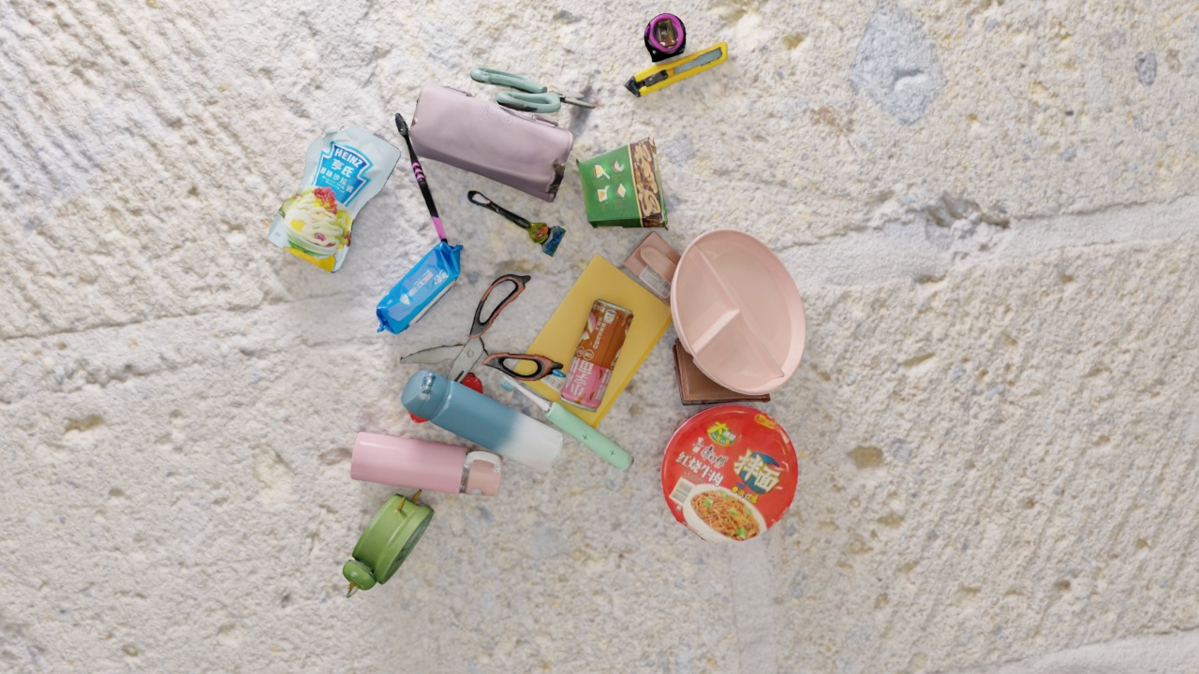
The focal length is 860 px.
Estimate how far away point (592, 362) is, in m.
1.135
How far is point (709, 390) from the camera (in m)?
1.165
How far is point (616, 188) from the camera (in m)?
1.086
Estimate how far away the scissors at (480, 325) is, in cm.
116.3
